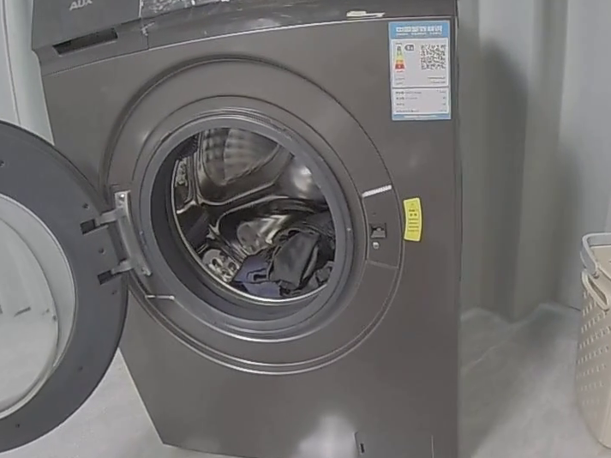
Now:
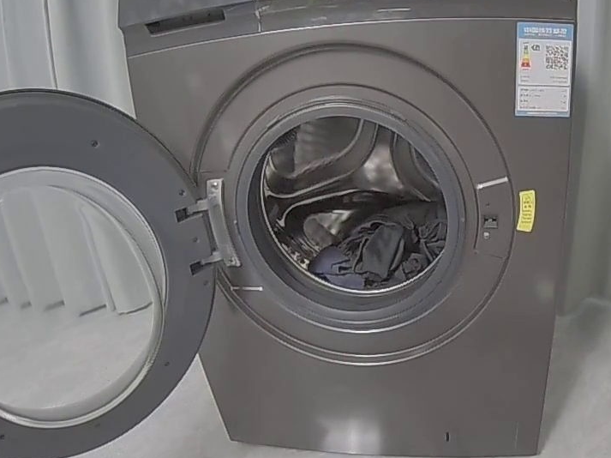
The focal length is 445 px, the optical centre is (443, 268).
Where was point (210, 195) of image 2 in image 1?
[117, 206]
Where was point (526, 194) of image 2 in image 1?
[411, 202]
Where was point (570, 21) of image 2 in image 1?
[446, 18]
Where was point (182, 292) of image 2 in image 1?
[89, 301]
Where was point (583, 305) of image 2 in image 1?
[536, 311]
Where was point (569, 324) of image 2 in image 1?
[517, 331]
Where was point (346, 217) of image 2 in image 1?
[282, 223]
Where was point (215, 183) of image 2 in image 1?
[122, 196]
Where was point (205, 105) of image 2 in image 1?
[107, 120]
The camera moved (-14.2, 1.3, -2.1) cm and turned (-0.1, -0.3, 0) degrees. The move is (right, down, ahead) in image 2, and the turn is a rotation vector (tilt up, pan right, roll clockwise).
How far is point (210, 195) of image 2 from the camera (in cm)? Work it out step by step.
Same point in image 1: (117, 206)
Lens distortion: too large to triangulate
Estimated depth ≈ 58.5 cm
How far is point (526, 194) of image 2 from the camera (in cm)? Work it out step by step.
Same point in image 1: (411, 202)
Lens distortion: small
With the camera's turn undone = (411, 202) rotated by (0.1, 0.3, 0) degrees = (413, 201)
Disparity in x = 413 - 526 = -113 px
Pixels from centre = 413 - 443 = -30 px
Depth = (focal length × move right - pixels from centre × move ahead) / disparity = (445 × (-14.2) - (-30) × (-2.1)) / (-113) = (-6319 - 63) / (-113) = -6382 / (-113) = 56.5 cm
